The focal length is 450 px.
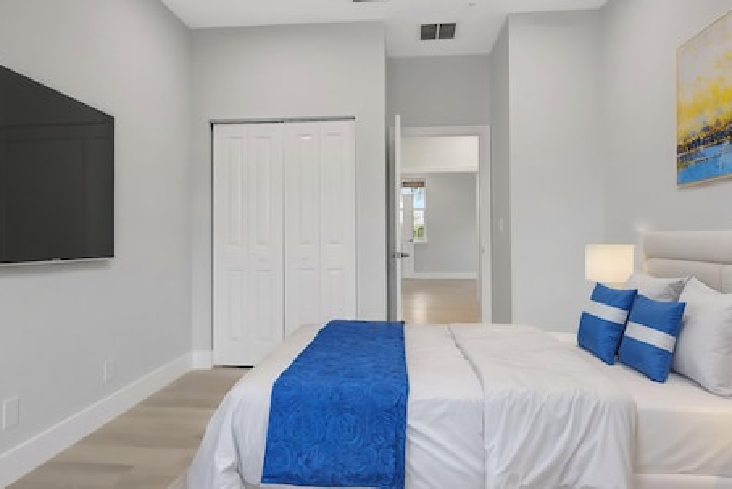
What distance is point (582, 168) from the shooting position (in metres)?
3.61

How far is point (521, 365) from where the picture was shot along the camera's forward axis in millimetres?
2000

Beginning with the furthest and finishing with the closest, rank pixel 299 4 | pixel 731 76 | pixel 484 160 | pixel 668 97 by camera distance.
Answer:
pixel 484 160 > pixel 299 4 > pixel 668 97 > pixel 731 76

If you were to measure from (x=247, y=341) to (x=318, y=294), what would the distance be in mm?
763

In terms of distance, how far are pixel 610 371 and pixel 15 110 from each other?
3069 millimetres

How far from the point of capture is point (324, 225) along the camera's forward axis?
392 centimetres

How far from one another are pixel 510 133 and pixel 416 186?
260 inches

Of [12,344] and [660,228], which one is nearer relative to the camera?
[12,344]

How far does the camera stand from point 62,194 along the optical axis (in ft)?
8.07

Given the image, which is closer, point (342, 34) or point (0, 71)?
point (0, 71)

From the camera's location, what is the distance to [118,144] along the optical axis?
9.99 ft

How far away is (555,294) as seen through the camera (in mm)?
3678

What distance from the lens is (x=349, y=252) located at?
12.8 feet

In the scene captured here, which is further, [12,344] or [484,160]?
[484,160]

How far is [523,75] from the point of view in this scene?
3638 mm

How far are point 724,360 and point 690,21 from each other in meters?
1.90

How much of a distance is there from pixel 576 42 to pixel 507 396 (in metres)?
3.17

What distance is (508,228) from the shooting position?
3.79 meters

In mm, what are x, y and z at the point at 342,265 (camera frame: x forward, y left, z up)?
(3917, 196, -177)

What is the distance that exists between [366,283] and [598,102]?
2.45 metres

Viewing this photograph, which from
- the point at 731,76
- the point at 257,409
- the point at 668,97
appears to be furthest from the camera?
the point at 668,97

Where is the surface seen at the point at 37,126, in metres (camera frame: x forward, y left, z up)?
(2.29, 1.66, 0.60)

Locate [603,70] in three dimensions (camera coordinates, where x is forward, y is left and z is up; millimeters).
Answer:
(3502, -1933, 1414)
